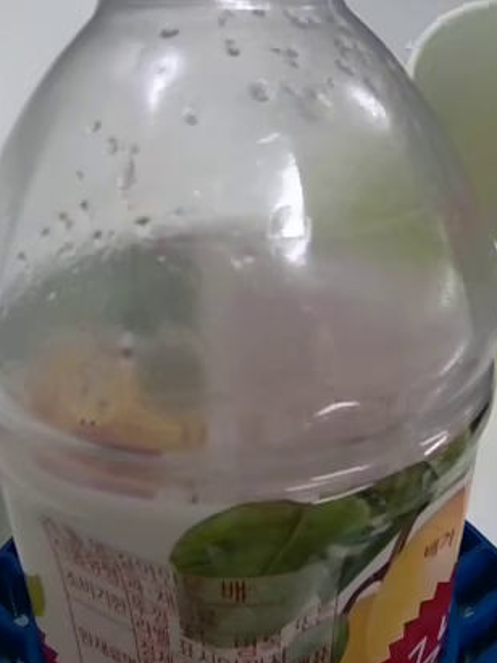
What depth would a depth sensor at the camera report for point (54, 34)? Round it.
Point (54, 34) sits about 57 centimetres away.
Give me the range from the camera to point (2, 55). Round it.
It's about 55 centimetres away.
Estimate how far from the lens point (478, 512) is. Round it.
47 centimetres.
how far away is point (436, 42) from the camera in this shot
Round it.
About 35 centimetres.
